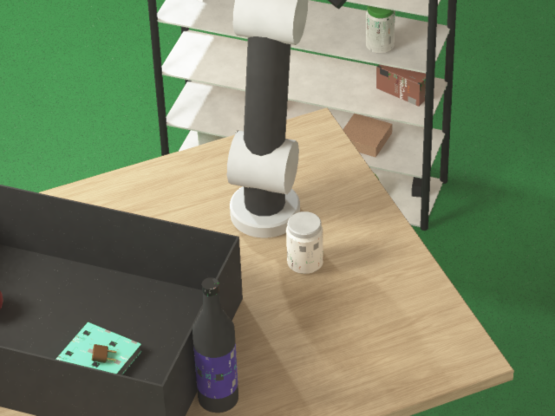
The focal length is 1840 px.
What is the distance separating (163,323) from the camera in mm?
3565

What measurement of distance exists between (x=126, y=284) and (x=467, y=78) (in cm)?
195.3

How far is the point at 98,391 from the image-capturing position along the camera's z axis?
3.292 meters

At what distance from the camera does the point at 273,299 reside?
11.844 feet

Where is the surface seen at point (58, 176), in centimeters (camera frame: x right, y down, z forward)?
(-60.2, -8.7, 505.4)

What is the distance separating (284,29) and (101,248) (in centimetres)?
57.6

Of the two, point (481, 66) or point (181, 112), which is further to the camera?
point (481, 66)

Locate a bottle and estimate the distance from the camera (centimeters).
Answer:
[215,353], 328.8 centimeters

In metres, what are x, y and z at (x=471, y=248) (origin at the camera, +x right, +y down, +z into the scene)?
(0.507, 0.105, 4.804)

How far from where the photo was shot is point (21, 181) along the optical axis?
5.042 meters

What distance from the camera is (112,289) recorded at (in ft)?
11.936

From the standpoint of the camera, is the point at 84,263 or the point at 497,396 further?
the point at 497,396

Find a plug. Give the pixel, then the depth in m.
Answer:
(101, 354), 3.457 m

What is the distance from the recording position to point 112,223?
358.5 centimetres

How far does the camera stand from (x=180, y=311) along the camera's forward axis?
358.8cm

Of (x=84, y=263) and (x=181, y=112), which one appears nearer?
(x=84, y=263)

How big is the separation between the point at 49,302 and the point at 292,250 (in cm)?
48.9

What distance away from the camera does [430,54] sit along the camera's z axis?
4456 mm

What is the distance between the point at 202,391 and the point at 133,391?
0.165 meters
